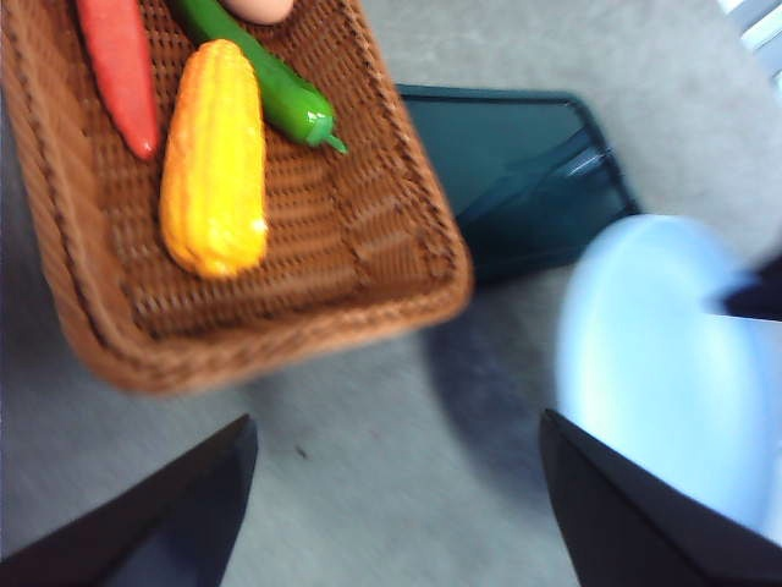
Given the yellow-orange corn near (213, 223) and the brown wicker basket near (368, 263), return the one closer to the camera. The yellow-orange corn.
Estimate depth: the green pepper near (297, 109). 32.4 cm.
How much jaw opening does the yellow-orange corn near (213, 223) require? 4.7 cm.
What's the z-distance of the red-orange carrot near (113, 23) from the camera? 28.2 cm.
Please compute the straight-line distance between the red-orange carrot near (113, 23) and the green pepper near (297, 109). 10.0 cm.
